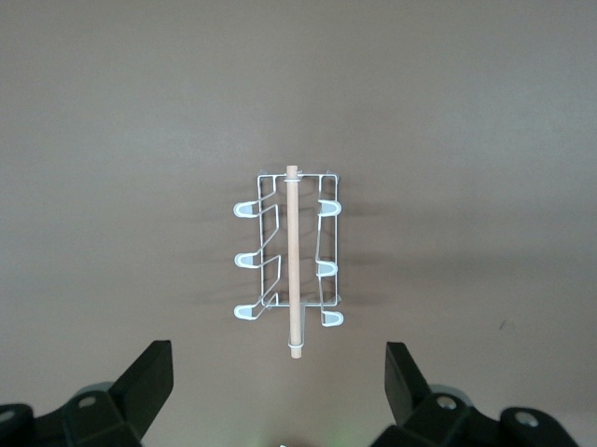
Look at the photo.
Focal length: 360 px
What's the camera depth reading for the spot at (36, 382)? 691 millimetres
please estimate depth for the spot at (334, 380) 669 millimetres
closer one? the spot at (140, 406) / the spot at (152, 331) the spot at (140, 406)
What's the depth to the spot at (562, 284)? 624 millimetres
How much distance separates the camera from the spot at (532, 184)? 600 millimetres
